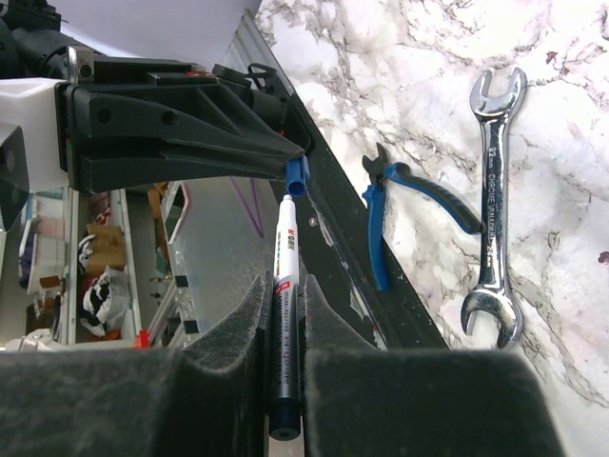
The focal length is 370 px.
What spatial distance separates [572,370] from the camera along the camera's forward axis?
251mm

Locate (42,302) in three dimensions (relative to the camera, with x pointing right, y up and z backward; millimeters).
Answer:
(-1383, -370, -1922)

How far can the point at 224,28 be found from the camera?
71.8cm

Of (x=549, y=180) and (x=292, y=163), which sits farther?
(x=549, y=180)

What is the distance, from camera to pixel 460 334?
1.045ft

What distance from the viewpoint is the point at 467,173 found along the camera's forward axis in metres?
0.323

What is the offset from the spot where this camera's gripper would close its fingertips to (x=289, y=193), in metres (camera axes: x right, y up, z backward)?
(-0.005, 0.041, -0.070)

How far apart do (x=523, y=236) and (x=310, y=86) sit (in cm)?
35.5

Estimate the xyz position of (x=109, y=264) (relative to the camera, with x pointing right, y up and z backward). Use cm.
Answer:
(-111.9, -18.6, -209.9)

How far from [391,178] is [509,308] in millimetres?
156

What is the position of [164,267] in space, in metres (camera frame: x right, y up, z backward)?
(-0.916, -0.228, -2.376)

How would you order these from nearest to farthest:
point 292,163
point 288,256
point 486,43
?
point 288,256 → point 292,163 → point 486,43

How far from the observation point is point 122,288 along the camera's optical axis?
2.008 metres

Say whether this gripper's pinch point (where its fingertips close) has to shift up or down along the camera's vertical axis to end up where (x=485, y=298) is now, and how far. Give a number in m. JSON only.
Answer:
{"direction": "down", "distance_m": 0.034}

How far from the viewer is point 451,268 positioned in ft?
1.083

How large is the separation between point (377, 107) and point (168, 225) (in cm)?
71.5

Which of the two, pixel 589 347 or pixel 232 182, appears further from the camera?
pixel 232 182

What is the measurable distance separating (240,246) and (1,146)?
0.490m

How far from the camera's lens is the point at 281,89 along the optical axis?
569mm

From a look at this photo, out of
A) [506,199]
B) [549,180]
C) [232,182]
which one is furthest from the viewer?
[232,182]

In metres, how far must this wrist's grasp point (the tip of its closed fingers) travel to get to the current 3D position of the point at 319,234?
0.329

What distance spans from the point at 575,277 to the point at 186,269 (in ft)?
2.536

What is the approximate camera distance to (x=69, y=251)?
6.689 ft

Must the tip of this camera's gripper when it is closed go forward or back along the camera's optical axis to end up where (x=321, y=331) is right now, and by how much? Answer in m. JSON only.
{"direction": "back", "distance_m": 0.062}

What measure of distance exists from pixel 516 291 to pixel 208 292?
1.948ft

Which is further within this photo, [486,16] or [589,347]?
[486,16]

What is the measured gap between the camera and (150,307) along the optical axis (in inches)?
83.75
